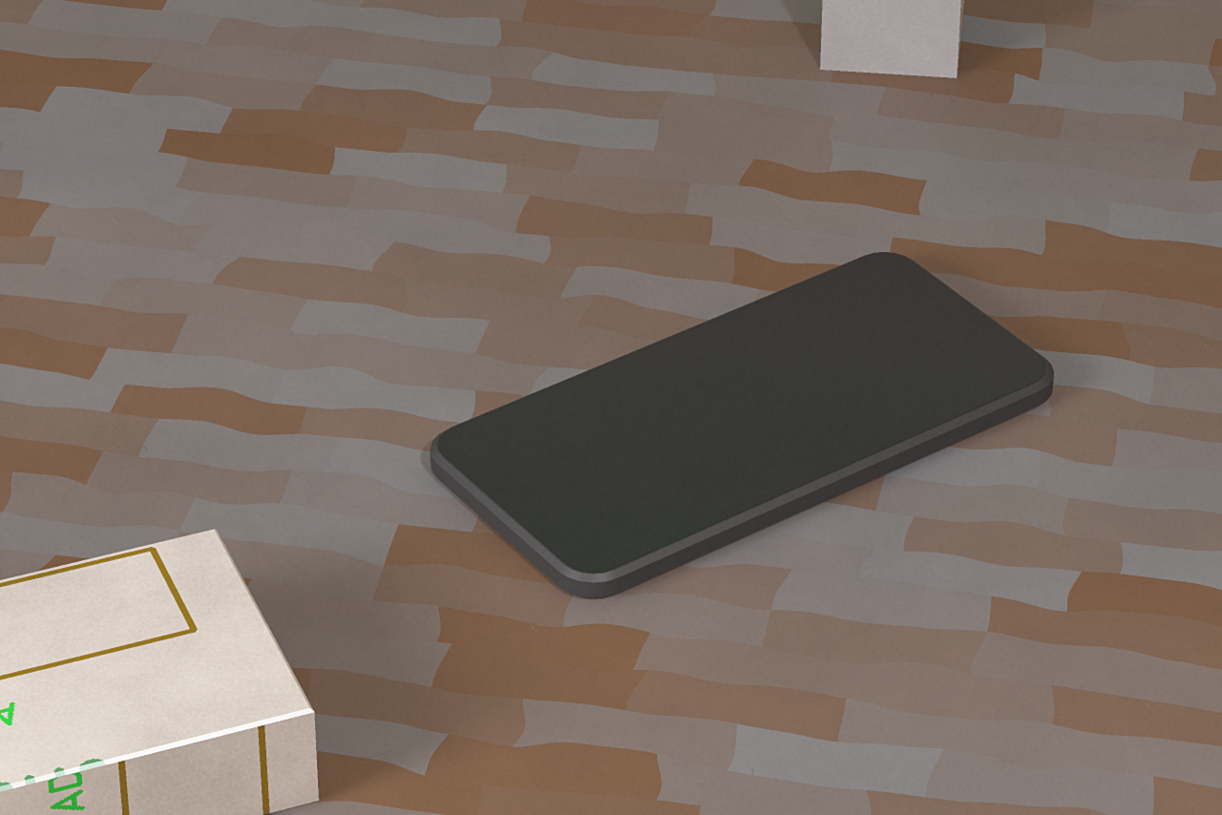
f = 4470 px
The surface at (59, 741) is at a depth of 1.036 meters.
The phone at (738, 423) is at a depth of 1.171 meters.
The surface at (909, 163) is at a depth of 1.286 meters.
